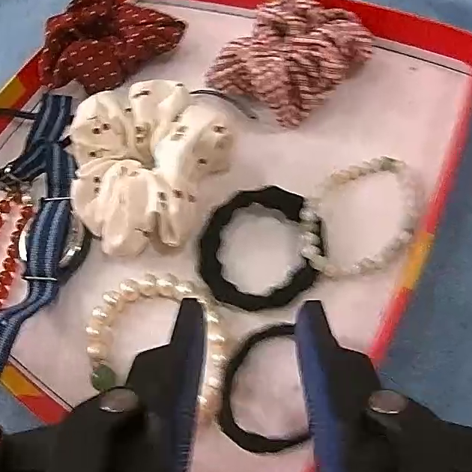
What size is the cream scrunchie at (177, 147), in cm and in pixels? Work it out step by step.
True span ≈ 8.2 cm
Opposite edges: (149, 81), (154, 243)
Apparent span = √((154 - 149)² + (243 - 81)²) = 162 px
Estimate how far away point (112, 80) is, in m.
0.275
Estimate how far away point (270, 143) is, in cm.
23.7
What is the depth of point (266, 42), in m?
0.233
